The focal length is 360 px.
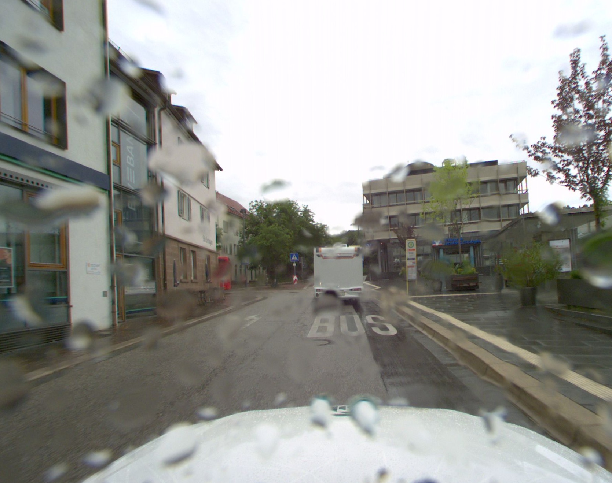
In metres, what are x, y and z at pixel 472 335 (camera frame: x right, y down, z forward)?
(3.36, 1.87, 6.70)

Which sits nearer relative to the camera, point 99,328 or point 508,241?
point 99,328

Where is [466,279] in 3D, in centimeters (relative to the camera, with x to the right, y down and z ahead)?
(880, 207, 1850)

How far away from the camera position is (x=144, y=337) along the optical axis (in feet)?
29.8

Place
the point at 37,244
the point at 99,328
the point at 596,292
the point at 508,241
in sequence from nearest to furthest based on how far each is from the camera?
1. the point at 596,292
2. the point at 37,244
3. the point at 99,328
4. the point at 508,241

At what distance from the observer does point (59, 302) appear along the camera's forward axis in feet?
31.3

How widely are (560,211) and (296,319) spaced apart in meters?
9.67

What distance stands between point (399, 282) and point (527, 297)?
30.0 m

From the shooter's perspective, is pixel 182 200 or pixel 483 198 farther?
pixel 483 198

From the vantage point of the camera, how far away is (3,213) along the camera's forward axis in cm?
886

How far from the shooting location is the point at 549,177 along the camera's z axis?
32.5 feet

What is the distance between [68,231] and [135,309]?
13.9ft

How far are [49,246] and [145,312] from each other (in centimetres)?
549

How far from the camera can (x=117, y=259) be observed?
1236cm

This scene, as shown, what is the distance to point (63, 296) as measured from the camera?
9.70m

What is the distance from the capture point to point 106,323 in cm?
1087

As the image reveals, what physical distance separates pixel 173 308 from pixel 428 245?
36.2 meters

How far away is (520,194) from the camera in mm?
44910

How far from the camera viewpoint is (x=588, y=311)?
788cm

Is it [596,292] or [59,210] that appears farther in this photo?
[59,210]

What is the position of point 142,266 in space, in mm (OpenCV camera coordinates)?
(-6437, 1031, 14929)

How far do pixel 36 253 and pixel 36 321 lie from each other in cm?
173

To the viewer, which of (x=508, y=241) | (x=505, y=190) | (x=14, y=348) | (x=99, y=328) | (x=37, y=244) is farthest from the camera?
(x=505, y=190)
